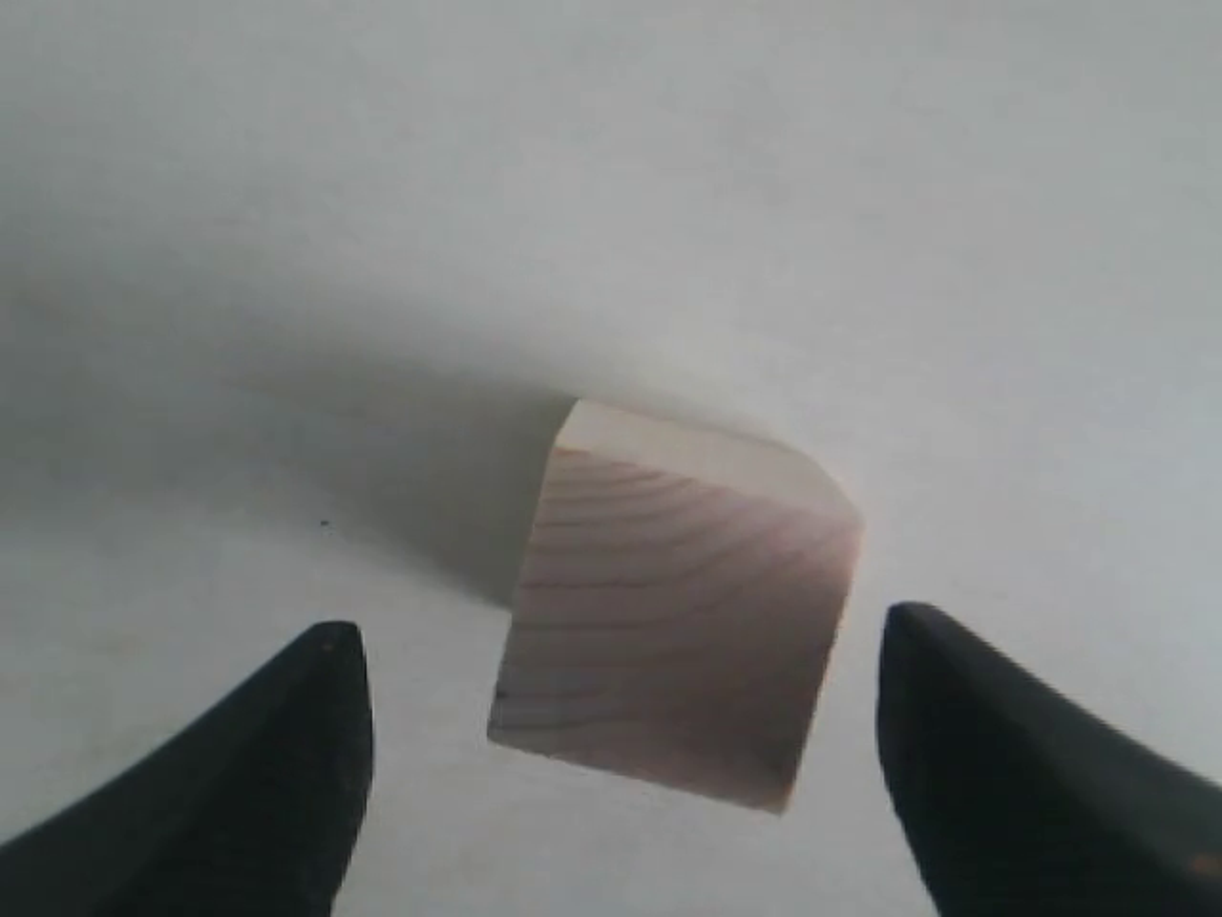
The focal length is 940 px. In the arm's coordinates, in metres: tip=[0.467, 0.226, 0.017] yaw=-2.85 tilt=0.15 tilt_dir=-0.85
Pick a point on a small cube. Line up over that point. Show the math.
Small cube: at (694, 553)
Where the gripper would land: (620, 686)
Offset right in the picture ≈ 0.009 m
Offset up in the picture ≈ 0.020 m
Picture right, in the arm's axes = (cos(yaw), sin(yaw)) = (cos(-2.85), sin(-2.85)) = (-0.958, -0.287)
Picture up, in the arm's axes = (-sin(yaw), cos(yaw)) = (0.287, -0.958)
Move = offset right * picture right + offset up * picture up = 0.009 * (-0.958, -0.287) + 0.020 * (0.287, -0.958) = (-0.003, -0.022) m
New position = tip + move = (0.467, 0.226) + (-0.003, -0.022) = (0.464, 0.204) m
Distance to move = sqrt((-0.003)^2 + (-0.022)^2) = 0.022 m
Lined up already (within 0.02 m)? 0.022 >= 0.02, so no
